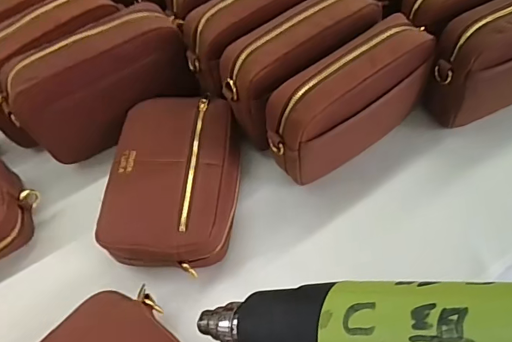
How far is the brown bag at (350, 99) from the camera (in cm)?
46.5
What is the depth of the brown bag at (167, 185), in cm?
47.0
